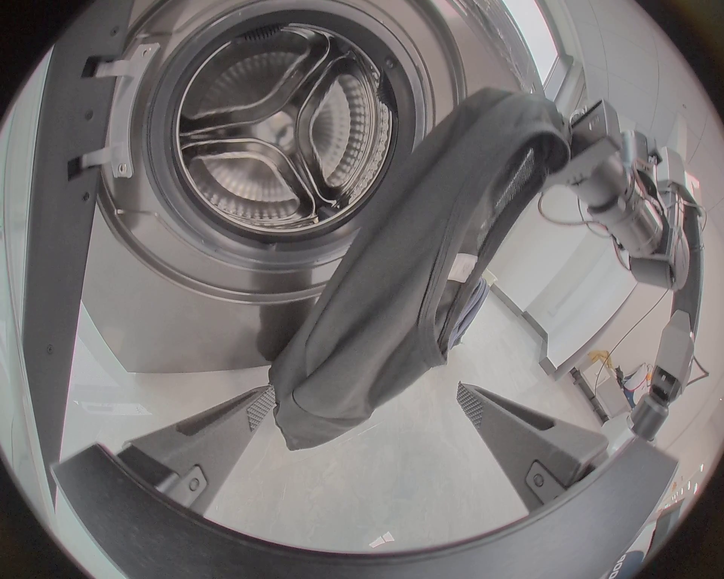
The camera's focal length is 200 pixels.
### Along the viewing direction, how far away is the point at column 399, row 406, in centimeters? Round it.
It's roughly 50 centimeters from the lens.

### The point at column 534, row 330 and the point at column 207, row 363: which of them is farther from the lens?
The more distant is the point at column 534, row 330.

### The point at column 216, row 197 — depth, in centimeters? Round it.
37 centimeters, roughly.

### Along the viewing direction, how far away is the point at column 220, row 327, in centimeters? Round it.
The point at column 220, row 327 sits about 27 centimeters away.

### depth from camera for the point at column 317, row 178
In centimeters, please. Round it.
Its depth is about 47 centimeters.

